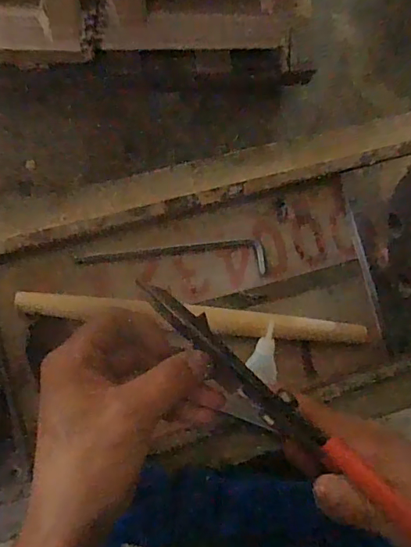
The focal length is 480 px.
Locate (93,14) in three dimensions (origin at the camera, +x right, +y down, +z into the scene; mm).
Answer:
(-248, -572, 1042)

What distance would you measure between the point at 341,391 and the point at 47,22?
954 millimetres

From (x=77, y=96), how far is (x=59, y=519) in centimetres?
117.4

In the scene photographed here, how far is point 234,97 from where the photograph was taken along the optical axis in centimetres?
127.3

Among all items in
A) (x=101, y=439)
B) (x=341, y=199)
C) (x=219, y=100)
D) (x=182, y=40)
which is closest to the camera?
(x=101, y=439)

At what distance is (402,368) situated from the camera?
1.595 ft

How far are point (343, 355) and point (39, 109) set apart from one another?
1047mm

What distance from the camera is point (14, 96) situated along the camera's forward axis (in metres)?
1.188

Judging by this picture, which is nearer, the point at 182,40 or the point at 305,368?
the point at 305,368

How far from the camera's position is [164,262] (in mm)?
466

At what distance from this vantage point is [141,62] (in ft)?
3.874

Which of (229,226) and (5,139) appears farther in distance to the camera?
(5,139)

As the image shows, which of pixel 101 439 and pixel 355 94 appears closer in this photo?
pixel 101 439

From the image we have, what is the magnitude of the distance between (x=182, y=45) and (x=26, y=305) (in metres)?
0.950

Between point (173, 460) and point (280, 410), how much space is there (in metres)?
0.194

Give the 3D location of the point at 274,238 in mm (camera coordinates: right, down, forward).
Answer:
(70, -35, 488)

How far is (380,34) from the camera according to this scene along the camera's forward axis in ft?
5.123

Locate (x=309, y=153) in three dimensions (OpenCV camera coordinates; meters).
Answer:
(0.107, -0.125, 0.502)

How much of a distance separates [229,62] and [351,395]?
98.8 cm

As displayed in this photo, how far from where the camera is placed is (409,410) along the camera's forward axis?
1.612 ft

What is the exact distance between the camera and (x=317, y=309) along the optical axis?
0.492 meters

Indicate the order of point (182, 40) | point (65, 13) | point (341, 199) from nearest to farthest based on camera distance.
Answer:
point (341, 199)
point (65, 13)
point (182, 40)

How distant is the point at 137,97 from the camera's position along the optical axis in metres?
1.235
